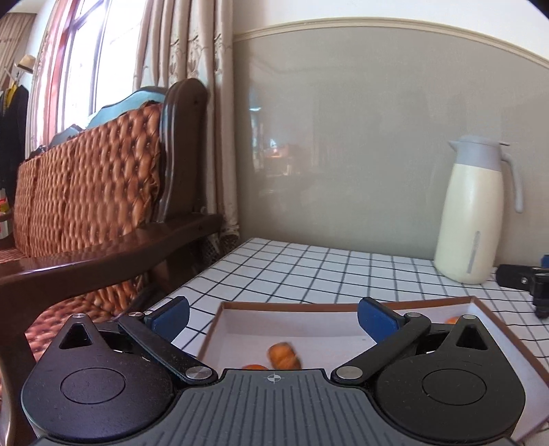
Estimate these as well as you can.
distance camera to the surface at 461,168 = 35.7 centimeters
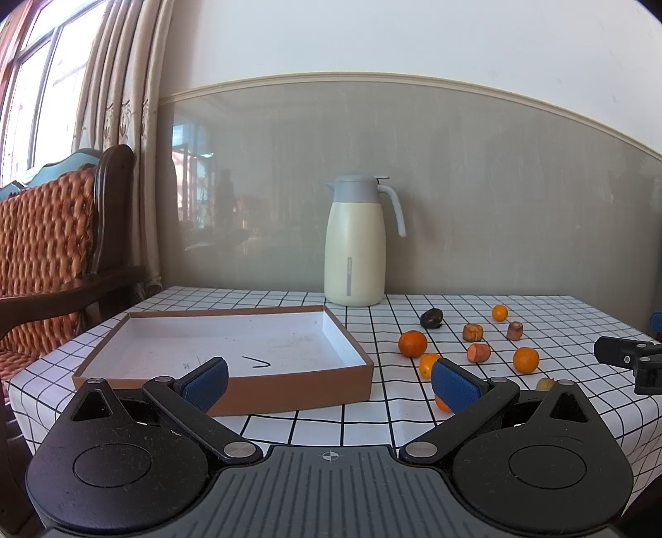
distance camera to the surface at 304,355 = 42.4 centimeters
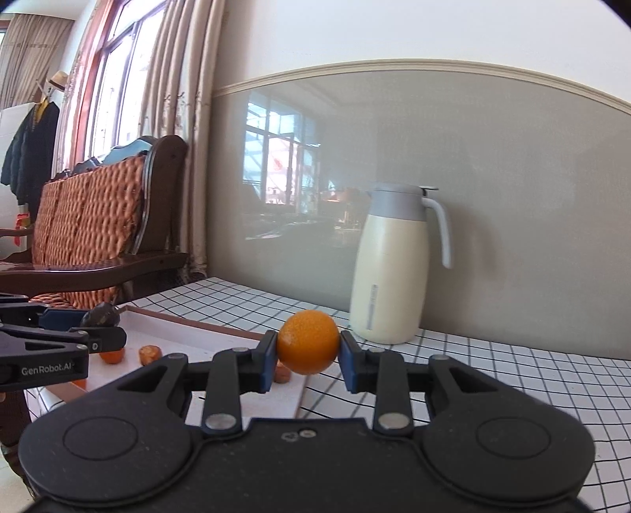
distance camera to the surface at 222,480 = 4.0 centimeters
